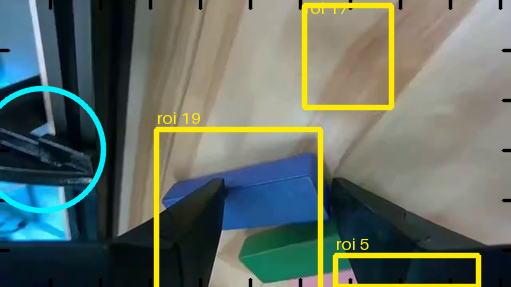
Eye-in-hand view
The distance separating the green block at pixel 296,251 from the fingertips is 28 mm.
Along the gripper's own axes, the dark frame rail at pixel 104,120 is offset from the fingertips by 81 mm left, 26 mm up and 20 mm forward.
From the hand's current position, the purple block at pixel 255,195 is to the left.
